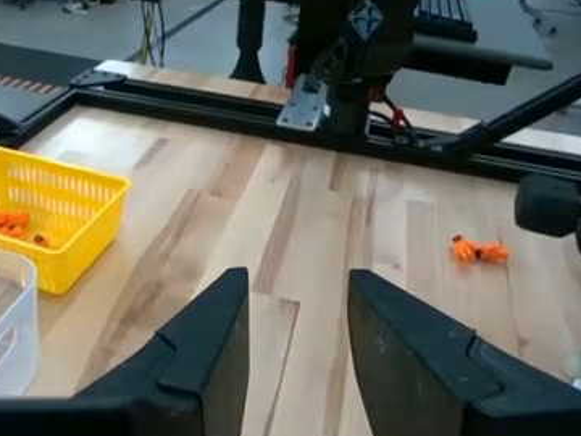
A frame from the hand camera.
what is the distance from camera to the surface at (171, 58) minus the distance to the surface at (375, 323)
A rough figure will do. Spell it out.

ten feet

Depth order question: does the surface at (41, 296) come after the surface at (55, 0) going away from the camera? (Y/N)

N

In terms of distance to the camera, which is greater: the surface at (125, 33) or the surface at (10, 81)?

the surface at (125, 33)

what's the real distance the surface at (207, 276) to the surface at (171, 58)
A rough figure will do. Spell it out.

ten feet

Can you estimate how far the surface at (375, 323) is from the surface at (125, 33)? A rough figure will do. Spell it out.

thirteen feet

